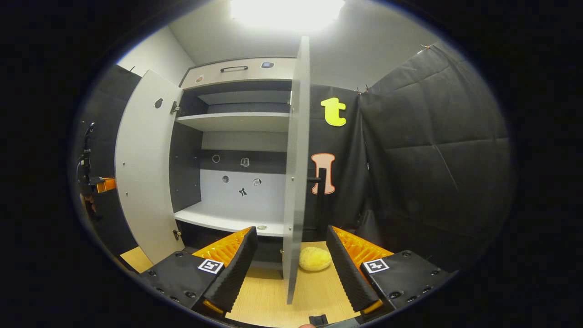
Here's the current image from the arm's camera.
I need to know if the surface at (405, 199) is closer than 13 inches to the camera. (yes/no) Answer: No.
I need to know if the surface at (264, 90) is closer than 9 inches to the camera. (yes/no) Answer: No.
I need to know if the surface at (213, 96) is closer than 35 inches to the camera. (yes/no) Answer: Yes.
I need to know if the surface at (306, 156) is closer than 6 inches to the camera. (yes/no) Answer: No.
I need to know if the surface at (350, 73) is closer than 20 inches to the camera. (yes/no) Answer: No.
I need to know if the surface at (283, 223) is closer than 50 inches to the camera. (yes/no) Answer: Yes.
